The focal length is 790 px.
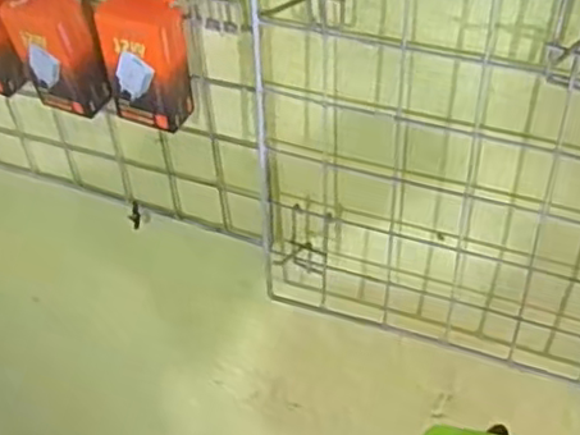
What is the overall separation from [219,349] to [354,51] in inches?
18.11

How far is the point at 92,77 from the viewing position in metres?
0.675

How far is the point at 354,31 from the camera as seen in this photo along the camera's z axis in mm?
576

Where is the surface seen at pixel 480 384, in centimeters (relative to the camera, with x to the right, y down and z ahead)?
(19.2, 16.8, 80.7)

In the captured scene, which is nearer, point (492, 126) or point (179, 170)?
point (492, 126)

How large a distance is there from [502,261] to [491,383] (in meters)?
0.192

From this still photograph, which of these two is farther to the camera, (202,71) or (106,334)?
(106,334)

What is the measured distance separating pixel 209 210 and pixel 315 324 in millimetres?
173

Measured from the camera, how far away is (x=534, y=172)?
0.597 m

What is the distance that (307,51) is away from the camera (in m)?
0.608

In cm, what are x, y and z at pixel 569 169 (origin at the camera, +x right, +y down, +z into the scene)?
(20.4, -3.5, 58.4)

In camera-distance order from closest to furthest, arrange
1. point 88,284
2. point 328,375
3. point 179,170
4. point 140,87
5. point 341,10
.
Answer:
point 341,10, point 140,87, point 179,170, point 328,375, point 88,284

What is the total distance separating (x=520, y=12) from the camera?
0.517 metres

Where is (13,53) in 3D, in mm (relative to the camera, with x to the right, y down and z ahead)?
(-237, -141, 676)

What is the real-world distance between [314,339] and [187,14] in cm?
38.7

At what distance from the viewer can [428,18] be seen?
0.547 meters

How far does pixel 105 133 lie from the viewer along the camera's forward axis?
0.771 meters

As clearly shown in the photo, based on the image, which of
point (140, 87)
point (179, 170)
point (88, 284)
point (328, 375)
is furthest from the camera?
point (88, 284)

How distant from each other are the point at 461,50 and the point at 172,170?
316mm

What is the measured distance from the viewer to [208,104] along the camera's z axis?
2.225 ft

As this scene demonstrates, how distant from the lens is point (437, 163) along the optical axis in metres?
0.626

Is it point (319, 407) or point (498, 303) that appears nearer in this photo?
point (498, 303)

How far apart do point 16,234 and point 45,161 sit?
0.705 feet
